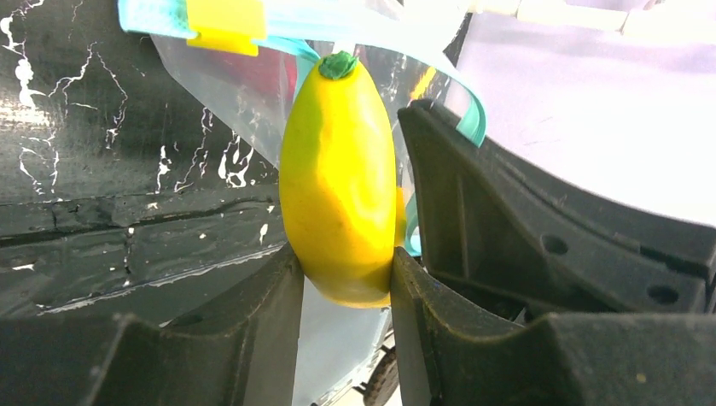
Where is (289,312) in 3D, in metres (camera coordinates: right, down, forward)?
(-0.020, 0.031, 0.105)

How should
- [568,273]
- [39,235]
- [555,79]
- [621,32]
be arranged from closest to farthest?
[568,273] → [39,235] → [621,32] → [555,79]

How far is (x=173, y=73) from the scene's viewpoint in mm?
300

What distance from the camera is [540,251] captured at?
133mm

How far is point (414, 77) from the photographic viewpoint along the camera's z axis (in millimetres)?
634

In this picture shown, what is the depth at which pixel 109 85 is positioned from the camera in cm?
26.8

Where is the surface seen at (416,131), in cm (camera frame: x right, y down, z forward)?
(2.5, -3.1, 16.0)

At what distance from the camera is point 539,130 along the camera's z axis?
29.05 inches

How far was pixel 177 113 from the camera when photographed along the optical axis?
31.8 cm

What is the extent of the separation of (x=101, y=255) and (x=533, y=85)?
76.4cm

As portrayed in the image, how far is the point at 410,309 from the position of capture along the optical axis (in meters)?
0.088

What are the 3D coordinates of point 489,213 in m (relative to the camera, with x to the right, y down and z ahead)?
(0.054, 0.004, 0.153)

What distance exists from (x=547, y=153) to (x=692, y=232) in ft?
2.189

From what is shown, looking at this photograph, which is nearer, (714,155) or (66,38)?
(66,38)

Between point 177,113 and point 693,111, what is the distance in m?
0.770

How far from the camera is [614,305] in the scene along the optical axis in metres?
0.118

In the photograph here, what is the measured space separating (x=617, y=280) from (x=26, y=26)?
0.333 m

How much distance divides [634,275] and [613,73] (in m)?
0.702

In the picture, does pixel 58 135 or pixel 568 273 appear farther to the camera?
pixel 58 135

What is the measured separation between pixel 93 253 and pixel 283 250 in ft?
0.874

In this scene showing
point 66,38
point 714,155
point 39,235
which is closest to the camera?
point 66,38

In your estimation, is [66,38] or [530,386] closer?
[530,386]

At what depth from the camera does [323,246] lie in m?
0.110
